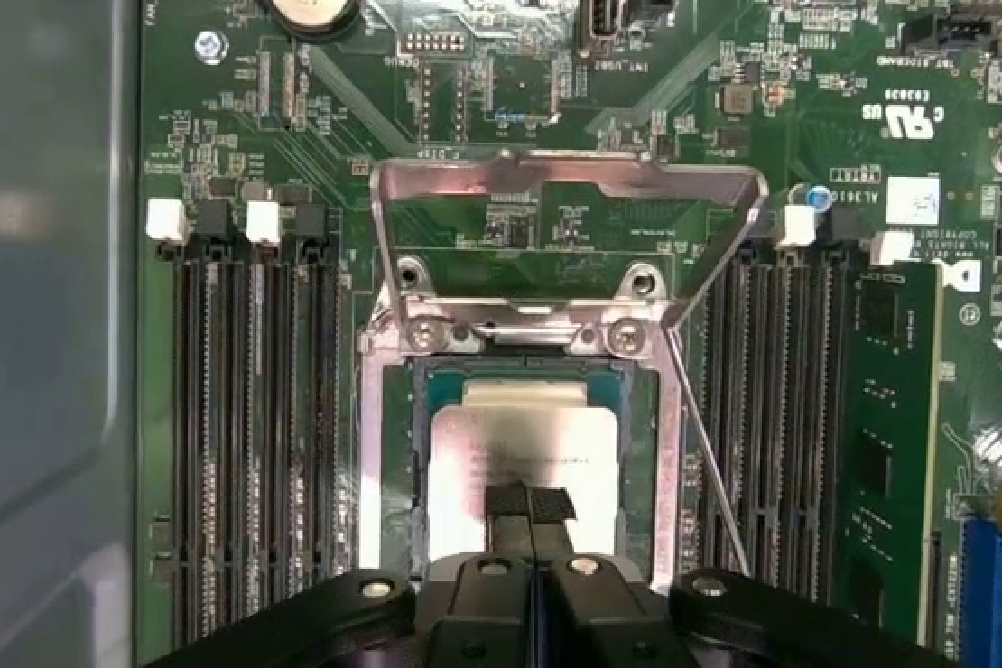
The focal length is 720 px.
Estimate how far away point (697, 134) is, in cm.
17.1
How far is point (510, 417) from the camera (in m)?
0.16
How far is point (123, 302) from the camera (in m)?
0.16
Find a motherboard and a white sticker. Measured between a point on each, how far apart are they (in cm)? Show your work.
Motherboard: pixel (385, 46), depth: about 16.7 cm
White sticker: pixel (910, 197), depth: about 17.3 cm
Offset across the image: about 13.2 cm
Depth offset = 17.3 - 16.7 = 0.6 cm
Total distance = sqrt(offset across the image^2 + depth offset^2) = sqrt(13.2^2 + 0.6^2) = 13.2 cm
